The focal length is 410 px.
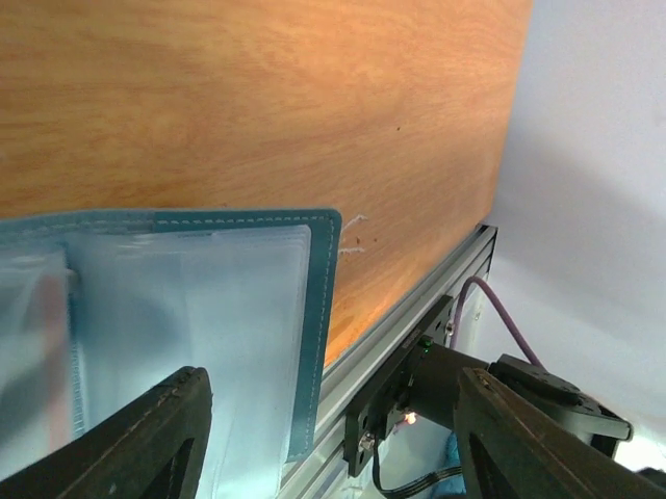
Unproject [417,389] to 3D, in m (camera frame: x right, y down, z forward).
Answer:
(0.071, 0.115, 0.327)

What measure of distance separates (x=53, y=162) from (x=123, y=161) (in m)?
0.017

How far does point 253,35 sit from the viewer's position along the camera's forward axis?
130mm

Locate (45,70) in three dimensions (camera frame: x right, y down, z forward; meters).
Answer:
(-0.060, -0.037, 0.085)

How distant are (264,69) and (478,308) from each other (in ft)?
1.838

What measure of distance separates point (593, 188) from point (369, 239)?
0.402 metres

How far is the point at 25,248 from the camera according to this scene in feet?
0.292

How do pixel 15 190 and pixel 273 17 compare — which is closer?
pixel 15 190

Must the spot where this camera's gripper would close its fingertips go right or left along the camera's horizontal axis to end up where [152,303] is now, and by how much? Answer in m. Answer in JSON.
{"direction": "left", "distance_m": 0.046}

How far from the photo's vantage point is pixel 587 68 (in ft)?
1.511

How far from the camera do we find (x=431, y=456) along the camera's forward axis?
58.5 centimetres

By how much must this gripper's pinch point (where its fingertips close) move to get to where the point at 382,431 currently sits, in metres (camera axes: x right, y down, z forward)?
(0.041, 0.113, 0.225)

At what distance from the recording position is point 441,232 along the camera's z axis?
0.365m

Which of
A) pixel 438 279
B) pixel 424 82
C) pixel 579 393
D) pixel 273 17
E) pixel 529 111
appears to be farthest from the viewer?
pixel 529 111

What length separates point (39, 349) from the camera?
0.093 meters

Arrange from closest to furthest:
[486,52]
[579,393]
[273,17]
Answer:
1. [273,17]
2. [579,393]
3. [486,52]

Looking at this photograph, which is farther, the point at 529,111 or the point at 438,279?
the point at 529,111

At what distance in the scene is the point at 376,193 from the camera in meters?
0.234

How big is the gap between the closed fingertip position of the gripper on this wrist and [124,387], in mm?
52

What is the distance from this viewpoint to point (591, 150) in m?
0.485

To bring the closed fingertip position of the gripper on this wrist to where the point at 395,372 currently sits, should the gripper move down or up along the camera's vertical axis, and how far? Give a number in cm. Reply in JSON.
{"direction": "down", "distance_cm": 6.3}

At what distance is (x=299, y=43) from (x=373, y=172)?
3.51 inches

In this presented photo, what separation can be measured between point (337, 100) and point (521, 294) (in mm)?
519

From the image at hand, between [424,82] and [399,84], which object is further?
[424,82]

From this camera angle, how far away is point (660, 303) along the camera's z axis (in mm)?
506

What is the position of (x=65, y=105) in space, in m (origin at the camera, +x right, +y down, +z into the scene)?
(-0.059, -0.032, 0.090)
